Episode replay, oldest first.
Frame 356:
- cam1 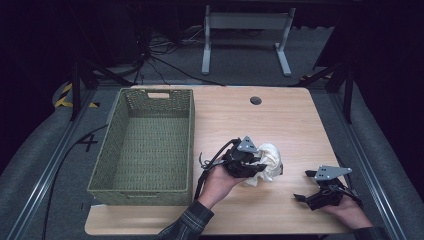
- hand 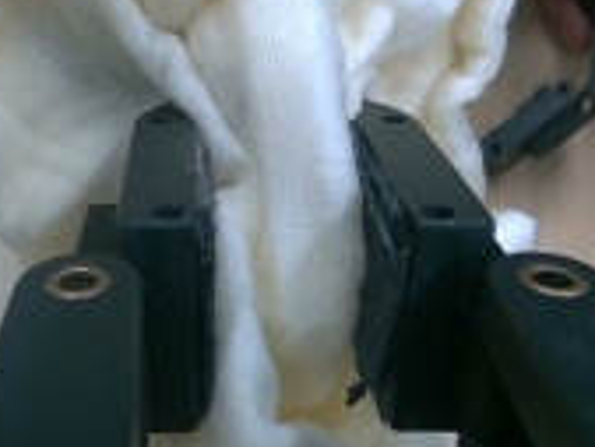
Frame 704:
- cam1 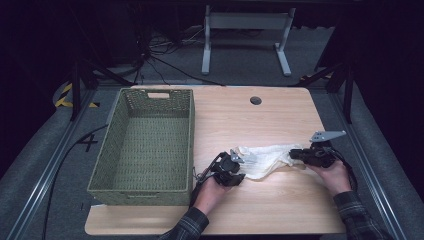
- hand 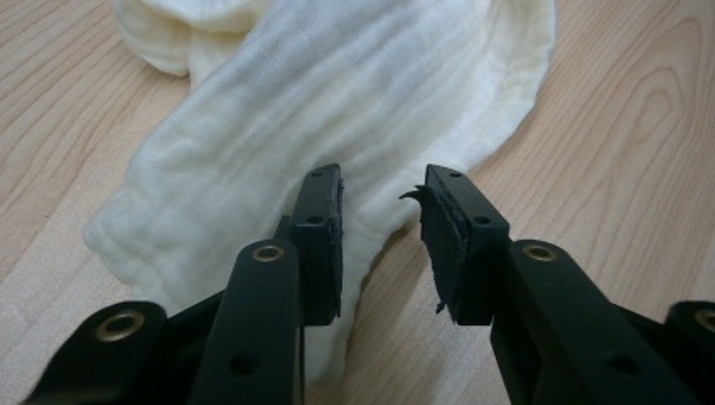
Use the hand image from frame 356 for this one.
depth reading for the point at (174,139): 96 mm.
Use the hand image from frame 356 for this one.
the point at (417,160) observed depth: 94 mm.
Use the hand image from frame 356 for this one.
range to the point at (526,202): 268 mm.
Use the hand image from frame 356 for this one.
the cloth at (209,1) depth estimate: 97 mm.
